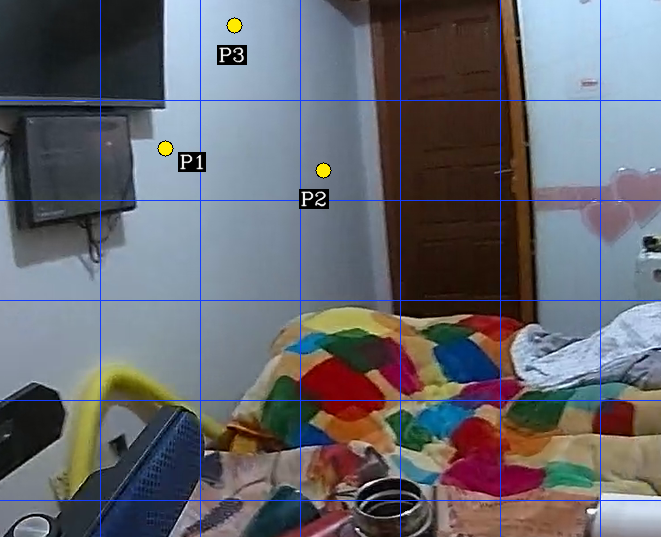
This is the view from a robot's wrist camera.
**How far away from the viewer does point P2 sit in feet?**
Roughly 9.4 ft from the viewpoint.

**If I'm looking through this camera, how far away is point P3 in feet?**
Roughly 7.0 ft from the viewpoint.

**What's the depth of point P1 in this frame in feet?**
The depth is 6.0 ft.

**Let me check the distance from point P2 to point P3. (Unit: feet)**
It's about 3.1 ft.

